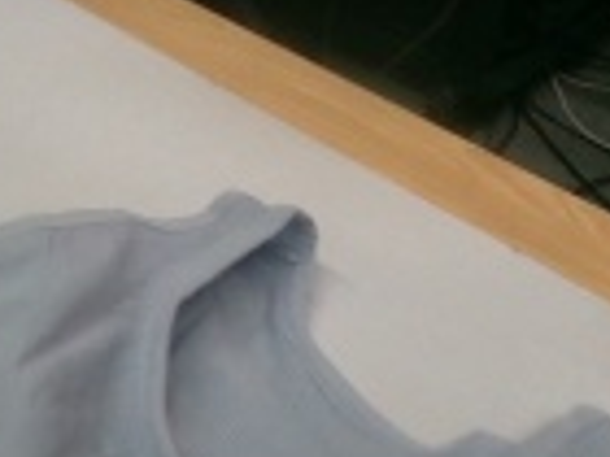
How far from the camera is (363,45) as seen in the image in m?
1.748

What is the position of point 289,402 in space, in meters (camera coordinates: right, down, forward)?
(-0.006, 0.065, 0.350)

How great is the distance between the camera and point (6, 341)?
0.982ft

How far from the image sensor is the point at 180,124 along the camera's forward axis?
0.509 metres

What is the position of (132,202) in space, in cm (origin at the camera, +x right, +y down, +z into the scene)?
(-8.2, -1.2, 44.5)

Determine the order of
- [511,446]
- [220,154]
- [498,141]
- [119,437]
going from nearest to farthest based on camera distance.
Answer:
[119,437] → [511,446] → [220,154] → [498,141]

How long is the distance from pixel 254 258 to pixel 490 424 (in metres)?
0.111

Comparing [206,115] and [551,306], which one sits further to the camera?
[206,115]

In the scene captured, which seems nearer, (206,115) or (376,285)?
(376,285)

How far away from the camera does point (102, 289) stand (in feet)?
1.078

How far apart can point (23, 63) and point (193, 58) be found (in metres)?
0.116

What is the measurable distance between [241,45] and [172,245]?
0.299 m

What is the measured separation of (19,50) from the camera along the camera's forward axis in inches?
21.87

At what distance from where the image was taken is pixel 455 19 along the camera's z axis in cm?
171.2

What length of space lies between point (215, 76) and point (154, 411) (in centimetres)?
33.4

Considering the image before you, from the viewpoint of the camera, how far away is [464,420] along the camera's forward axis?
0.361 metres

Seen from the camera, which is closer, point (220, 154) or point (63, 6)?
point (220, 154)

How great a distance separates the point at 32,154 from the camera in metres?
0.468

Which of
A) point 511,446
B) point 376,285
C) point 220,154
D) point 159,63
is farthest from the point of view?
point 159,63

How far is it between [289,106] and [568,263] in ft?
0.629

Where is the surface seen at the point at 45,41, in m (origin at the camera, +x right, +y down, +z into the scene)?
(-0.157, -0.113, 0.566)

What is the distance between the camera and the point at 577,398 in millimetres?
378

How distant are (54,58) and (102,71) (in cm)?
3.2
